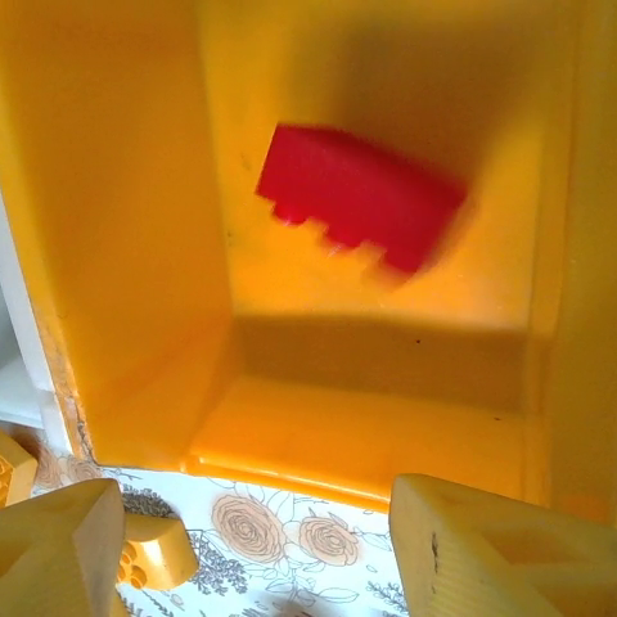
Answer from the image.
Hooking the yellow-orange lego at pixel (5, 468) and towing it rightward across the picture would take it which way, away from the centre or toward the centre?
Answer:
toward the centre
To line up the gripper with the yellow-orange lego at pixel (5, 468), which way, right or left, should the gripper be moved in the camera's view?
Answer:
left
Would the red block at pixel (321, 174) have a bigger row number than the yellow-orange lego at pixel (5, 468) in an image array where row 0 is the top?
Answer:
no
